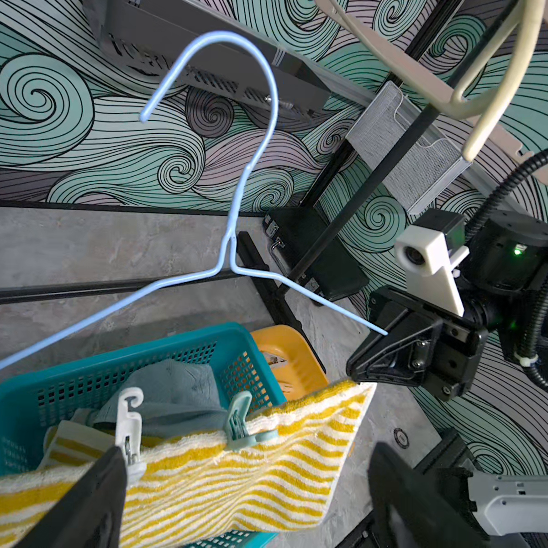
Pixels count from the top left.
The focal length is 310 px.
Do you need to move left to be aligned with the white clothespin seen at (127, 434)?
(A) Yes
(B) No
A

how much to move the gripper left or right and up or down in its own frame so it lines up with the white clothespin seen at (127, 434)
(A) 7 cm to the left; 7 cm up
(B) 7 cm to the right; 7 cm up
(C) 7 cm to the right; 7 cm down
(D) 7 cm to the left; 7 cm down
D

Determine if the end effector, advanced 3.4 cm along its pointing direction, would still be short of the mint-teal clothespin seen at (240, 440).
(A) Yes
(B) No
A

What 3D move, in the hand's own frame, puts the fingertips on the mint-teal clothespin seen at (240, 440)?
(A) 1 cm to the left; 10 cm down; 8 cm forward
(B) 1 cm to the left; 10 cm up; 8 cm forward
A

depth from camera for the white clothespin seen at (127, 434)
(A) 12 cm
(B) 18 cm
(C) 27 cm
B

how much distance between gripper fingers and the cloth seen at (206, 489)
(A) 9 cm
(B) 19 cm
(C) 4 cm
B

